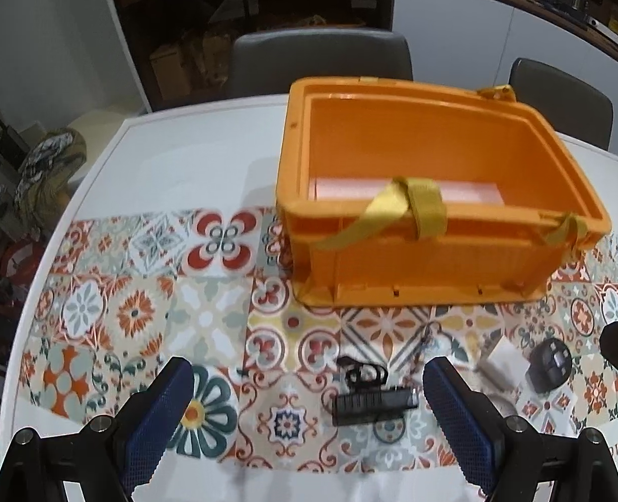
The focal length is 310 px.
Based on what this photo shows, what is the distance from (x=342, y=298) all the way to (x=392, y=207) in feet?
0.440

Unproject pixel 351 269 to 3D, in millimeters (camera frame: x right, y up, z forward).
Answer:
(36, -15, 262)

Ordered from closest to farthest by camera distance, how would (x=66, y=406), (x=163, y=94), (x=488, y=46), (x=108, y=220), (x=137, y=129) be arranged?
(x=66, y=406), (x=108, y=220), (x=137, y=129), (x=488, y=46), (x=163, y=94)

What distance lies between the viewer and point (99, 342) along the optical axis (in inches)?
11.38

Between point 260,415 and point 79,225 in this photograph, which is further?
point 79,225

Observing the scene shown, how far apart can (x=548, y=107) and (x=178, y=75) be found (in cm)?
117.5

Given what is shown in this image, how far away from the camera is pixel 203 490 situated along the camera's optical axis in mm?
206

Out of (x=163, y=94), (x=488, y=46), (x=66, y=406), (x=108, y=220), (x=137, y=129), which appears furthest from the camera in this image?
(x=163, y=94)

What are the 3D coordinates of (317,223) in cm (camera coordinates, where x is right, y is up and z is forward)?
(0.6, 1.7, 19.5)

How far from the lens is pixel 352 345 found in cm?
28.2

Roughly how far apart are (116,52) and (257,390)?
61.22 inches

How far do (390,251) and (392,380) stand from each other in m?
0.124

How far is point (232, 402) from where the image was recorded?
0.255 meters

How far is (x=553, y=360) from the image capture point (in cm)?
22.8

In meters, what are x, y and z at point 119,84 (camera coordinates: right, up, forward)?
(-0.920, 0.843, 1.151)

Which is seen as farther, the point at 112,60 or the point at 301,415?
the point at 112,60

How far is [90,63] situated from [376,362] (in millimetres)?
1692

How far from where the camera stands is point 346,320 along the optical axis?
29.7 centimetres

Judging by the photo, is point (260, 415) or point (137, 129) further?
point (137, 129)

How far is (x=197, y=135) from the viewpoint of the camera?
49.4 cm

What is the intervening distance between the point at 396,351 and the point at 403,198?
0.530ft

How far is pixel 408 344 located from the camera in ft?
0.916

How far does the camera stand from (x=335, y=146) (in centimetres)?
34.5
